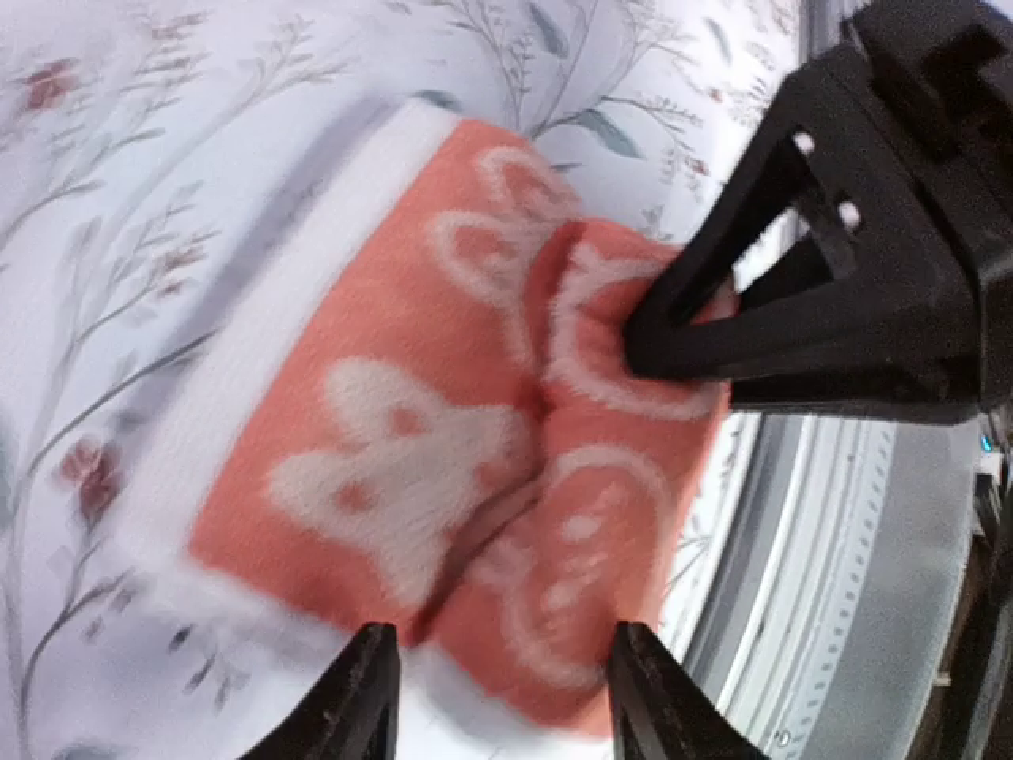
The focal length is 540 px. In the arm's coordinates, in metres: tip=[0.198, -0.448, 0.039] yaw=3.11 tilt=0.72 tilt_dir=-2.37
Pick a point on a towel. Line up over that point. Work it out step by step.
Towel: at (413, 439)
Where the gripper would land: (485, 632)
Offset right in the image ≈ -0.009 m
Offset up in the image ≈ 0.040 m
Image right, in the arm's axes = (cos(yaw), sin(yaw)) = (cos(3.11), sin(3.11)) = (-1.000, 0.032)
Image up, in the arm's axes = (-sin(yaw), cos(yaw)) = (-0.032, -1.000)
Move = offset right · image right + offset up · image up = -0.009 · (-1.000, 0.032) + 0.040 · (-0.032, -1.000) = (0.008, -0.040) m
New position = tip + move = (0.198, -0.448) + (0.008, -0.040) = (0.206, -0.488) m
Length of the move = √(0.008² + (-0.040)²) = 0.041 m
Lined up before moving (within 0.02 m)? 0.041 ≥ 0.02, so no
